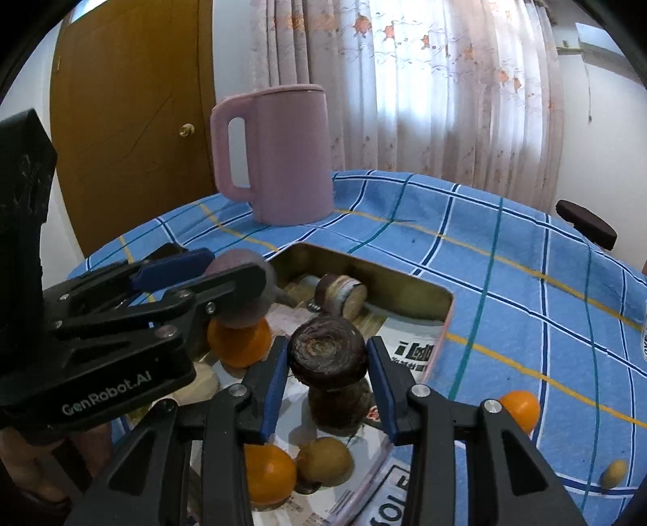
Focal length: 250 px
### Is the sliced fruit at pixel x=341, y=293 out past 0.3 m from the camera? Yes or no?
no

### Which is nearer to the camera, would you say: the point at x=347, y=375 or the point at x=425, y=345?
Comparing the point at x=347, y=375 and the point at x=425, y=345, the smaller distance from the camera belongs to the point at x=347, y=375.

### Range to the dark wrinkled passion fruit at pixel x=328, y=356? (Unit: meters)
The distance from the camera to the dark wrinkled passion fruit at pixel x=328, y=356 comes out to 0.107 m.

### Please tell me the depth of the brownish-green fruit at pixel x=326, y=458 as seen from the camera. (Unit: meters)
The camera sees the brownish-green fruit at pixel x=326, y=458 at a depth of 0.097 m.

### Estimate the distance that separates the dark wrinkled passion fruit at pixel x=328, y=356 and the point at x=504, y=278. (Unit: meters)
The dark wrinkled passion fruit at pixel x=328, y=356 and the point at x=504, y=278 sit about 0.246 m from each other.

